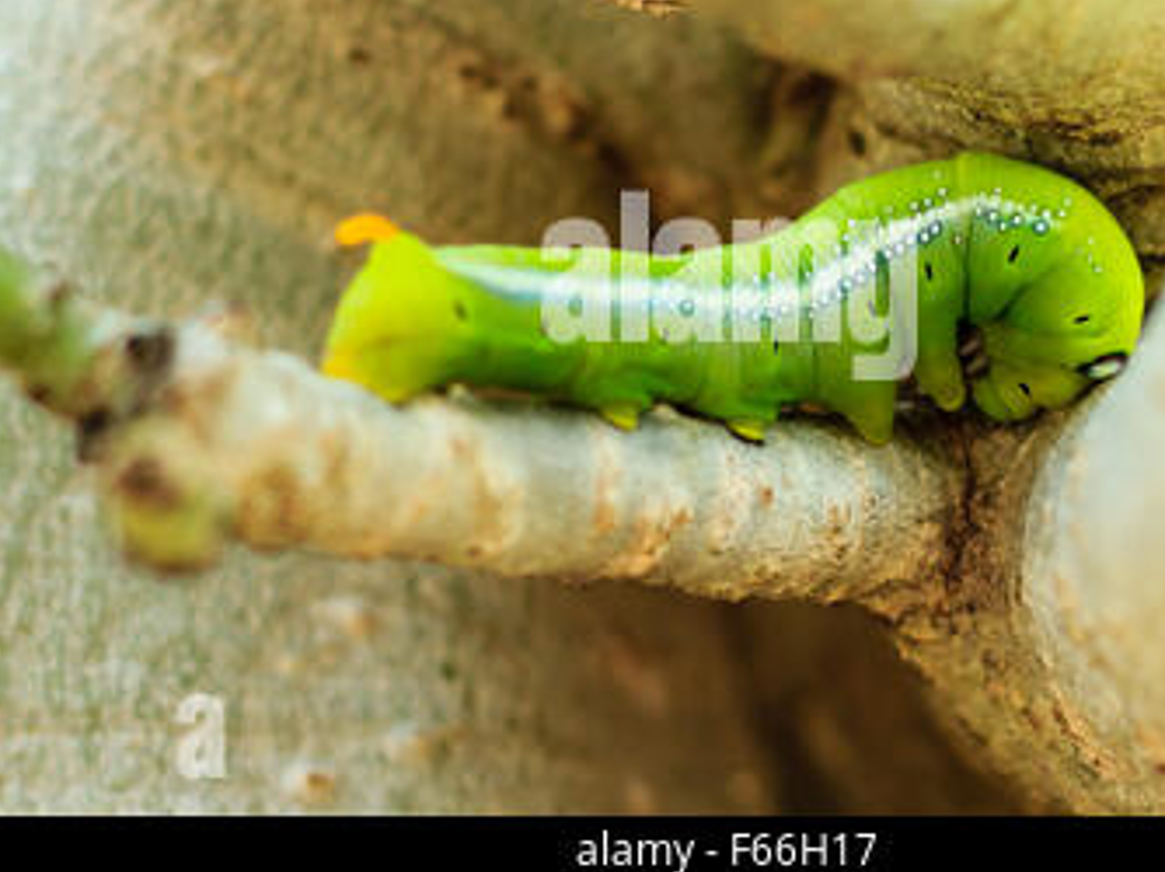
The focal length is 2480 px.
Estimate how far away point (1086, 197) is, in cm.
20.1
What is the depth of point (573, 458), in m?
0.172
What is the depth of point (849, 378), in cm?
19.9
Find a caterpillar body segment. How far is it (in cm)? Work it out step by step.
Location: (772, 308)
Edge pixels: (333, 336), (1142, 280)
Size in the image = √((1142 - 333)² + (336 - 280)²) = 811 px
Real size ≈ 6.5 cm
Depth = focal length · real size / size in the image = 2480 · 6.5 / 811 = 19.9 cm
